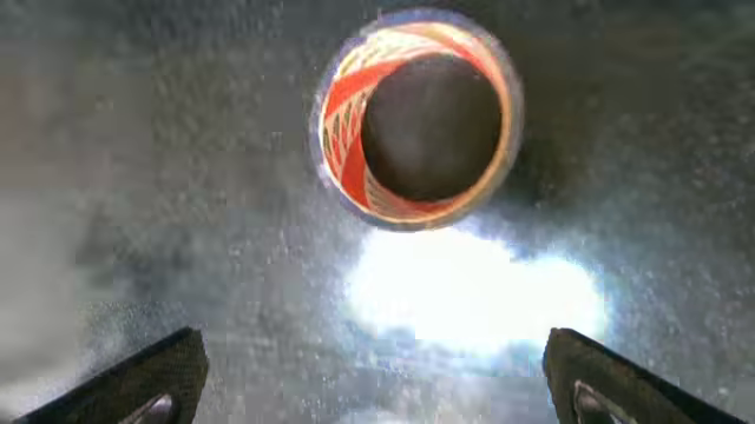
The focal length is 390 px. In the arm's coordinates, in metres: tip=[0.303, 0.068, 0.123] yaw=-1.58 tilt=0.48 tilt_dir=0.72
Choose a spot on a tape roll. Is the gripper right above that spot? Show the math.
Tape roll: at (420, 118)
Spot straight below the gripper: (449, 244)
Offset right in the image ≈ -0.019 m
Offset up in the image ≈ 0.067 m
Image right, in the arm's axes = (cos(yaw), sin(yaw)) = (cos(-1.58), sin(-1.58)) = (-0.009, -1.000)
Image up, in the arm's axes = (-sin(yaw), cos(yaw)) = (1.000, -0.009)
Move = offset right × image right + offset up × image up = -0.019 × (-0.009, -1.000) + 0.067 × (1.000, -0.009) = (0.067, 0.018) m
Target = tip + move = (0.303, 0.068) + (0.067, 0.018) = (0.370, 0.086) m
Distance to move = √(0.067² + 0.018²) = 0.069 m
Lined up (within 0.02 m)? 0.069 ≥ 0.02, so no
